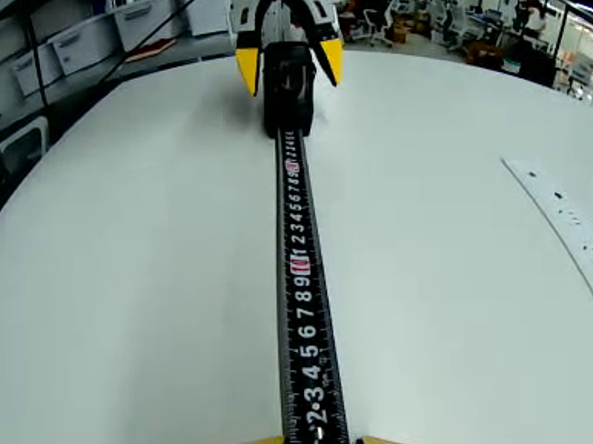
I'm trying to tell which is farther from the camera, the point at 288,80 or the spot at pixel 520,409. Reply in plain English. The point at 288,80, it's more distant.
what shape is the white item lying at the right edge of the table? a long, flat, straight strip
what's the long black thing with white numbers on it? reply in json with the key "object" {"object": "tape measure"}
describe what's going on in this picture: a black tape measure is stretched out across a white tabletop, running from the bottom of the view up to its dark case, near a gripper with yellow-tipped fingers. a white strip with dark markings lies off to the right. behind the table there's a cluttered office with chairs and some pale cabinets or bins.
The point at 288,80 to the spot at pixel 467,100, how far? Reply in plain English. Approximately 11.5 inches.
